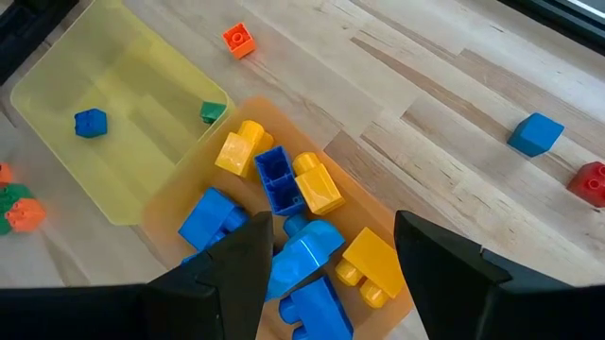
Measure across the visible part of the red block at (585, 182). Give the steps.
Real span ≈ 3.5 cm
Endpoints: (585, 164), (585, 200)
Apparent span = 200 − 164 = 36 px
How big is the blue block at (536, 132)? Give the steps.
Real span ≈ 4.3 cm
Endpoints: (522, 154), (547, 117)
Apparent span = √((547 − 522)² + (154 − 117)²) = 45 px
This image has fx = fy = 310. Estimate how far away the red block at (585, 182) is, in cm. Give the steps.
Distance = focal length × real span ÷ apparent span = 310 × 3.5 ÷ 36 = 30.1 cm
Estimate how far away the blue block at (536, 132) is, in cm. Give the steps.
Distance = focal length × real span ÷ apparent span = 310 × 4.3 ÷ 45 = 29.6 cm
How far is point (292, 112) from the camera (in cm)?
38.3
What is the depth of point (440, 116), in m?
0.35
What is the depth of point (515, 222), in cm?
31.3
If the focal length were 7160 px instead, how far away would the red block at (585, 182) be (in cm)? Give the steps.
Distance = focal length × real span ÷ apparent span = 7160 × 3.5 ÷ 36 = 696.1 cm
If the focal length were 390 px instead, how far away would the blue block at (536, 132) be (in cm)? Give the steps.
Distance = focal length × real span ÷ apparent span = 390 × 4.3 ÷ 45 = 37.3 cm
